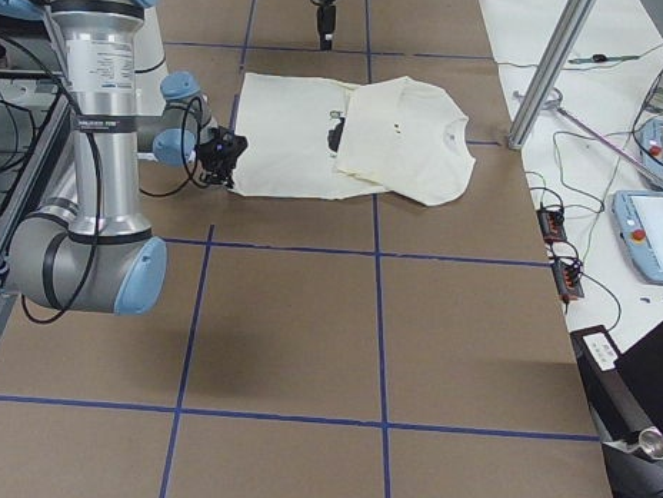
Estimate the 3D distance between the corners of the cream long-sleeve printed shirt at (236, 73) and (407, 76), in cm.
51.9
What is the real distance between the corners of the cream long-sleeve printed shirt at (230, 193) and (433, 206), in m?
0.512
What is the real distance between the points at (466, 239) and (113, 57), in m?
0.911
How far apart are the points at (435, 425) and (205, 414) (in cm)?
44.1
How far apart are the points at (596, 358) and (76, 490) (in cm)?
107.6
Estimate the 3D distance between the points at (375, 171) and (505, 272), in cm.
41.0
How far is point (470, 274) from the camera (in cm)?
120.9
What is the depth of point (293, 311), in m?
1.151
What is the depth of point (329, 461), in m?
0.970
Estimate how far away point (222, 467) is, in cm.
96.1
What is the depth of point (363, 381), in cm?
105.9
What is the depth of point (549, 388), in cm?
105.3
